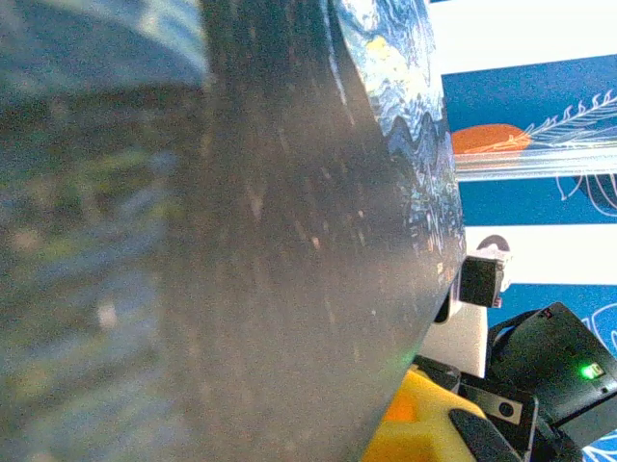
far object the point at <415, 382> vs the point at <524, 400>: the point at <524, 400>
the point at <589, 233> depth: 0.70 meters
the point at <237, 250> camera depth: 0.04 meters
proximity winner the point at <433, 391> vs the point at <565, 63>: the point at <433, 391>
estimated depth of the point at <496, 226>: 0.74 meters
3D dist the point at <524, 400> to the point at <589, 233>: 0.68 meters
